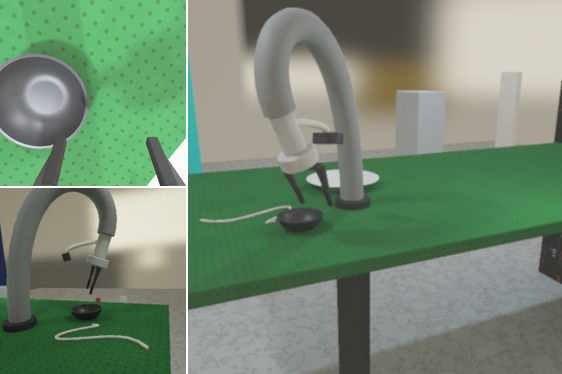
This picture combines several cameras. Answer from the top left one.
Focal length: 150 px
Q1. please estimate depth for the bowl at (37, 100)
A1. Approx. 17.6 cm.

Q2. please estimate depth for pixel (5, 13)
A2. Approx. 15.8 cm.

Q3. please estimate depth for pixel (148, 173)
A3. Approx. 21.3 cm.

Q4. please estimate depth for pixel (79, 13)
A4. Approx. 16.2 cm.

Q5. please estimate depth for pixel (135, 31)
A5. Approx. 17.0 cm.

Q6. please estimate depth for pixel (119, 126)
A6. Approx. 19.4 cm.

